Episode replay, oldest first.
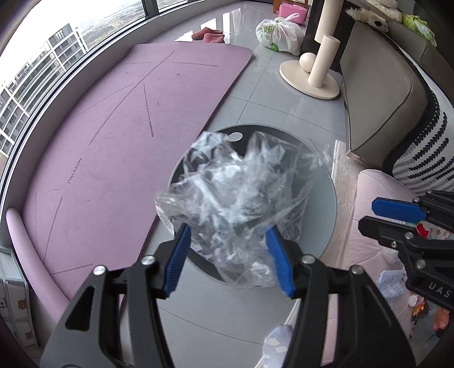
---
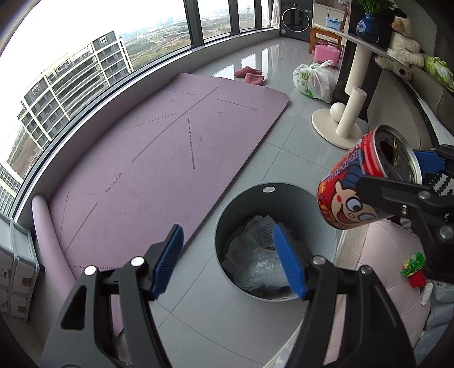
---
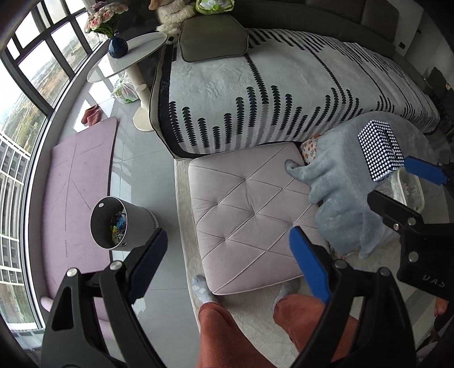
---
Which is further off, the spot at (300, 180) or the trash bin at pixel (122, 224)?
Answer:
spot at (300, 180)
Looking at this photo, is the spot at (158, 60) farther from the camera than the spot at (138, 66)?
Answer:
No.
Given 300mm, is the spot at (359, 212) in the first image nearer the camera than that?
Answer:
No.
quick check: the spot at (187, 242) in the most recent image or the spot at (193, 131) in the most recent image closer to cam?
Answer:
spot at (193, 131) in the most recent image
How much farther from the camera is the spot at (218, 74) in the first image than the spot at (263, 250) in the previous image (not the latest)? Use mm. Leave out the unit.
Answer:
312
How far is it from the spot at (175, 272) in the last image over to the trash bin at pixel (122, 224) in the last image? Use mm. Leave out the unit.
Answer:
351
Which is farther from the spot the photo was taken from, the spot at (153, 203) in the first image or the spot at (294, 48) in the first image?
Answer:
spot at (294, 48) in the first image
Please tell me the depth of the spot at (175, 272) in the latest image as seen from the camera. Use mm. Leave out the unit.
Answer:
755
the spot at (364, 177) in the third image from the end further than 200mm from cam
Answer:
Yes.
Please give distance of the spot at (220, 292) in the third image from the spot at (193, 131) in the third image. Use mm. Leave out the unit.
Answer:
664
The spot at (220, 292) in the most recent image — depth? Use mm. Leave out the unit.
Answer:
639
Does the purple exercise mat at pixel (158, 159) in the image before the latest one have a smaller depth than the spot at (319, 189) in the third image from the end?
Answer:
No.
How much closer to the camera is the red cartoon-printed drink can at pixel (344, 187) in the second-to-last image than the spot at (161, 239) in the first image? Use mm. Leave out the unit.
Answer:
358
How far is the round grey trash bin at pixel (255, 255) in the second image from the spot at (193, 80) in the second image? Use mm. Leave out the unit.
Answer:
1258
